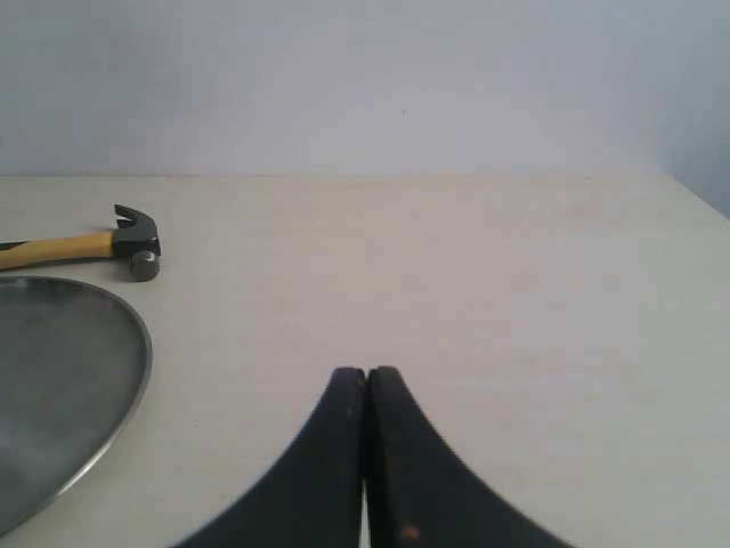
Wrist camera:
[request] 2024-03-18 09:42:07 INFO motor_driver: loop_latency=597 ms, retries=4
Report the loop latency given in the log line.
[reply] The loop latency is 597 ms.
[request] Is point <400, 77> less than 1000 millimetres away from where the picture was taken? Answer yes or no.
[reply] Yes
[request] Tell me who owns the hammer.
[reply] The photo can't show who owns the hammer, so I can't tell.
[request] How far into the scene is the hammer at <128, 236>, counting from the camera?
[reply] 521 millimetres
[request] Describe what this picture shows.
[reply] A claw hammer with a yellow and black handle lies on a pale tabletop behind a round grey metallic dish, with dark gripper fingers at the bottom and a plain light wall behind.
[request] Tell me the distance from the camera to point <218, 57>.
[reply] 625 millimetres
[request] distance the plate at <136, 377> and the hammer at <128, 236>
[reply] 179 millimetres
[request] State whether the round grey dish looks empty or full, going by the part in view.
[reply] The part of the dish in view looks empty.
